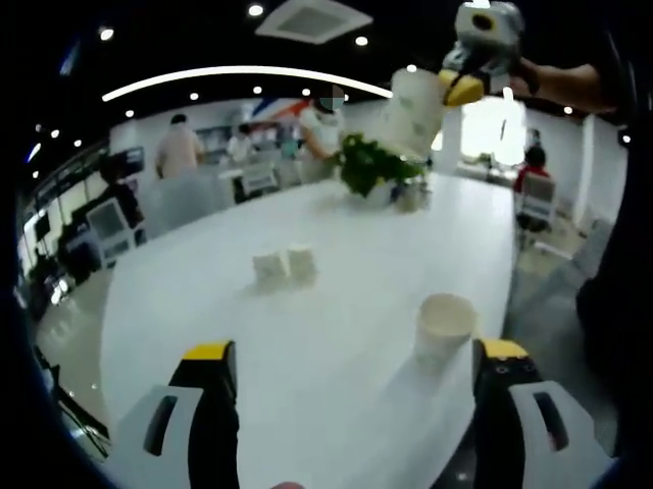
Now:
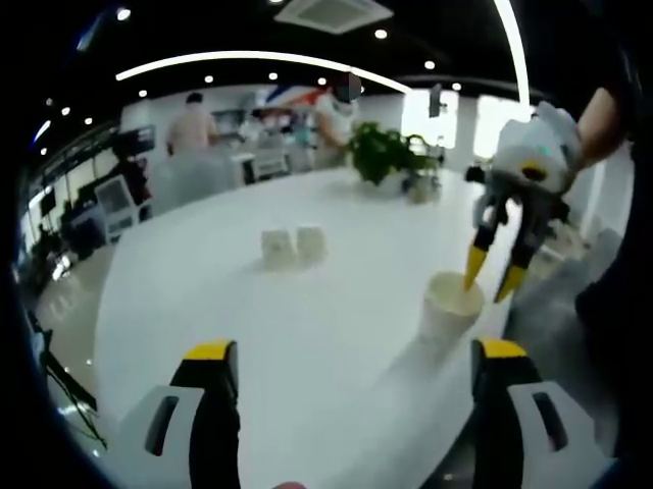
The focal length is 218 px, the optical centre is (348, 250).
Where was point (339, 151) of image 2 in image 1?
[326, 163]
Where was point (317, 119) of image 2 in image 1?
[303, 131]
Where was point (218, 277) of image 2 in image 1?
[214, 303]
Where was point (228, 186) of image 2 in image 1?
[219, 206]
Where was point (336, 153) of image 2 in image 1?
[323, 165]
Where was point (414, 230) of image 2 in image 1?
[406, 241]
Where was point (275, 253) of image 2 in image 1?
[268, 277]
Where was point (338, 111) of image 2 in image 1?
[323, 122]
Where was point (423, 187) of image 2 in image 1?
[412, 195]
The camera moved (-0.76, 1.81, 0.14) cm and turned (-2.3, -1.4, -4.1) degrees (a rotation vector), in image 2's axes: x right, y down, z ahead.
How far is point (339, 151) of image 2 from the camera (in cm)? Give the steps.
In image 1: (326, 163)
Lens distortion: too large to triangulate
Depth by eye ≈ 147.4 cm
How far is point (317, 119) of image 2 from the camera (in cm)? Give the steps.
In image 1: (303, 131)
Lens distortion: too large to triangulate
Depth by eye ≈ 133.4 cm
